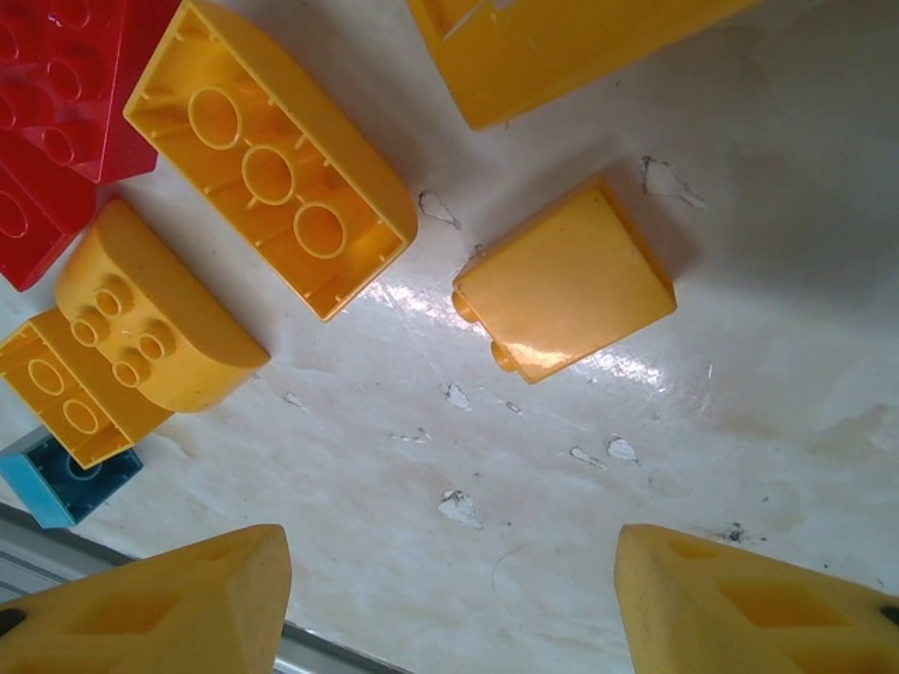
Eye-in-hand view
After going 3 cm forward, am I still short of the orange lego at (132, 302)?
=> Yes
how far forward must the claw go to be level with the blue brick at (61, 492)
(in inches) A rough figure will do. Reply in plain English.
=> Projected onto the approach axis, the distance from the fingertips to the blue brick at (61, 492) comes to 3 in.
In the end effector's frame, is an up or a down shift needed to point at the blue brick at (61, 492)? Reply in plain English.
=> In the tool frame, pointing straight at the blue brick at (61, 492) requires the gripper to move down.
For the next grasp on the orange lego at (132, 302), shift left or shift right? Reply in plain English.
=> From the hand's current position, the orange lego at (132, 302) is to the left.
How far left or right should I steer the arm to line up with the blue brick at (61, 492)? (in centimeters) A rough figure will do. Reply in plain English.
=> Relative to the jaws, the side-to-side position of the blue brick at (61, 492) is 13 cm left.
